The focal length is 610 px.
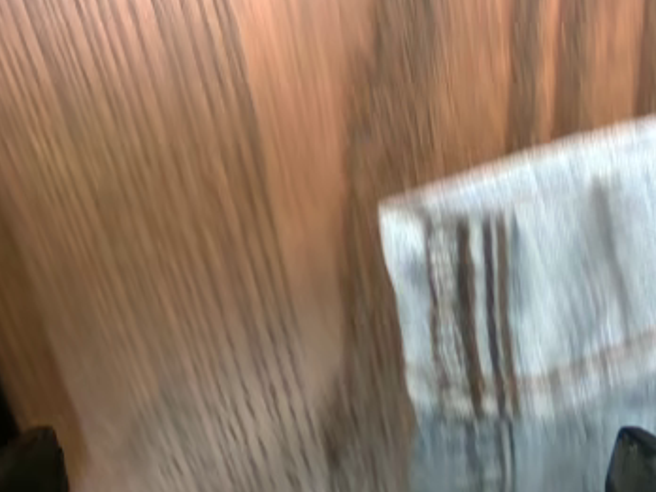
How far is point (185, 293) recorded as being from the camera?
12.8 cm

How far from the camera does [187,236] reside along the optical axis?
0.123m

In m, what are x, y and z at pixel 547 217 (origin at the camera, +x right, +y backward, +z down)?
(0.037, -0.102, -0.005)

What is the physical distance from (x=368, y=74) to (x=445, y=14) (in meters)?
0.016

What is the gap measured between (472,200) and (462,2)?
3.2 cm

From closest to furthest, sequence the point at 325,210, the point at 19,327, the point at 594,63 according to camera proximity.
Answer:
the point at 594,63 → the point at 325,210 → the point at 19,327

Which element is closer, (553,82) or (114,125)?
(553,82)

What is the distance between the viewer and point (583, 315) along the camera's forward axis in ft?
0.350

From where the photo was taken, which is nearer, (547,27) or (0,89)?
(547,27)

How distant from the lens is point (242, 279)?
0.405ft

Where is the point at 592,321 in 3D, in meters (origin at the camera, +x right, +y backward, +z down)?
(0.047, -0.106, 0.013)

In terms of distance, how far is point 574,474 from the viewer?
4.65 inches

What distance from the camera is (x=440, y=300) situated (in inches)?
4.45

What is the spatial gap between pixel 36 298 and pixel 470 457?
0.101 m

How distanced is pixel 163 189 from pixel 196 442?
0.061 meters

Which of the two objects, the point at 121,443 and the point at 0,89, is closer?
the point at 0,89

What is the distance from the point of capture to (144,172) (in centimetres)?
12.1

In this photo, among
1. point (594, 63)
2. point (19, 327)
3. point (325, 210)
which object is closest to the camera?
point (594, 63)

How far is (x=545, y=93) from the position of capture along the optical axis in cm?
9.6

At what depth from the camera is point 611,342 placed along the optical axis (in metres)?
0.107

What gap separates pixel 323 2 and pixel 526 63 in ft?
0.113

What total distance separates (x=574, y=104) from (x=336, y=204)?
0.043 meters

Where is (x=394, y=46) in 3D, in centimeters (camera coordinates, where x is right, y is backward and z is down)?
(1.1, -10.0, -3.3)
